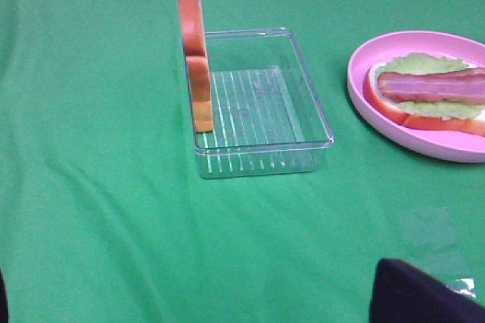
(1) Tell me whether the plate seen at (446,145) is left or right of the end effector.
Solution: Right.
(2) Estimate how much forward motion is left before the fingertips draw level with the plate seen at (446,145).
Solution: 318 millimeters.
